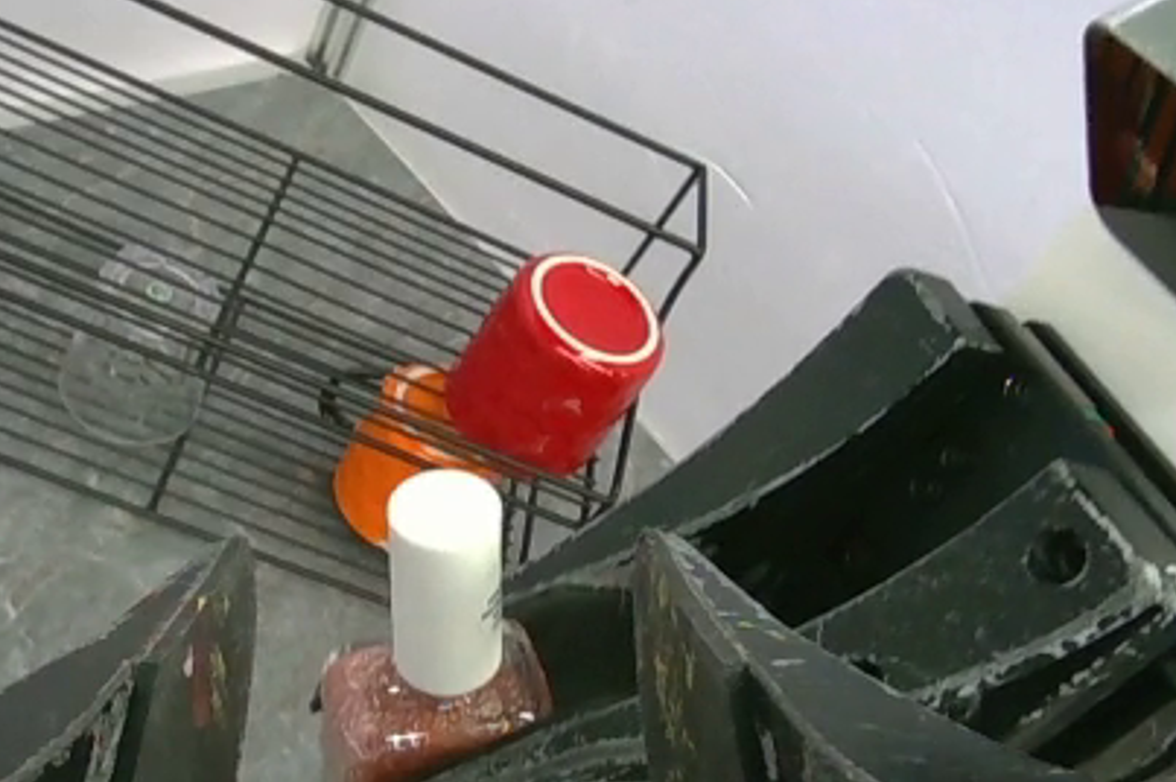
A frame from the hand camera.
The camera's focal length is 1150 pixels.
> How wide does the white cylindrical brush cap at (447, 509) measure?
15 mm
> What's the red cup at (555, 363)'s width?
81 mm
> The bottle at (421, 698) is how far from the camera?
171 mm
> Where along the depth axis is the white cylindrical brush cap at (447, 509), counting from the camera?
151 mm
